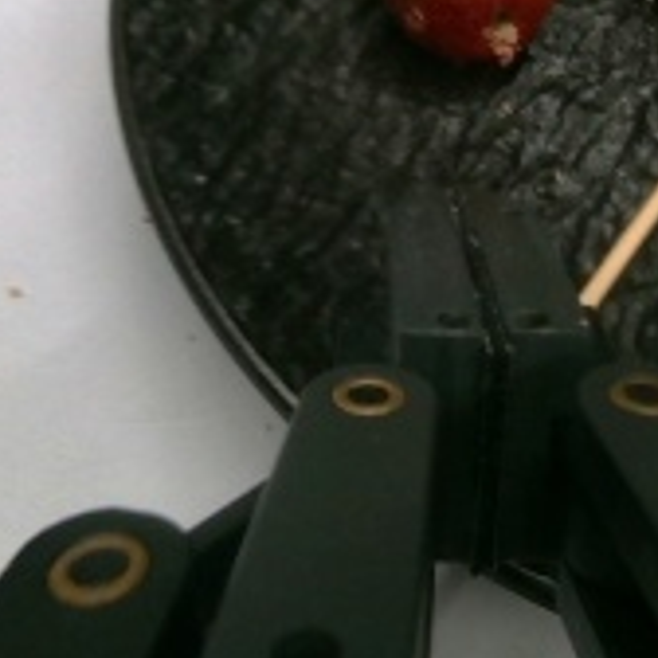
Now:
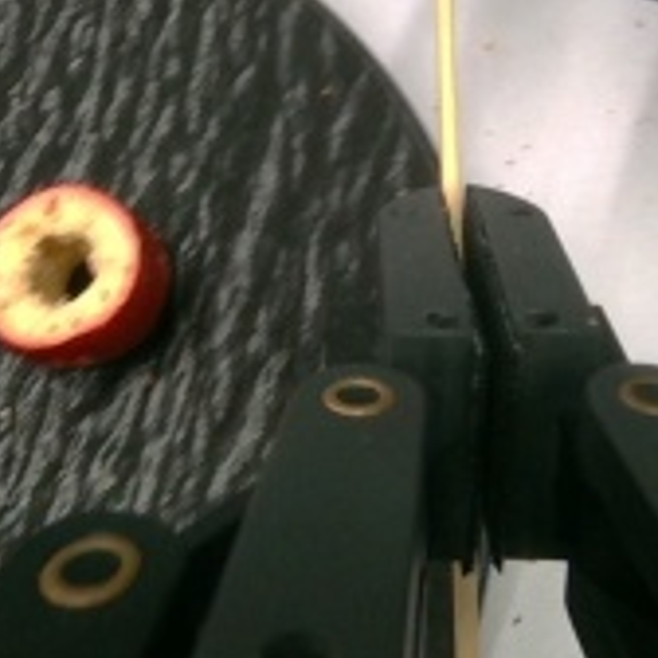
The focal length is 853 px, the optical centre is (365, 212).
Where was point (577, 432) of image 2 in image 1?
on the gripper
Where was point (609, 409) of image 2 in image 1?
on the gripper
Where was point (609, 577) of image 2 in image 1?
on the gripper
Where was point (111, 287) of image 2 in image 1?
out of view
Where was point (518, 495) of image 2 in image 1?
on the gripper
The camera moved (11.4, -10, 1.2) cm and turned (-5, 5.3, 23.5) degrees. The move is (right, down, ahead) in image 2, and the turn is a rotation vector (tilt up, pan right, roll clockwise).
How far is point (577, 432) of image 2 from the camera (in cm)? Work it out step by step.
Same point in image 1: it moves with the camera, so can't triangulate
Depth by eye ~ 7.3 cm
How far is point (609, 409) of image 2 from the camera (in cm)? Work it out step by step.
Same point in image 1: it moves with the camera, so can't triangulate
Depth by eye ~ 6.9 cm
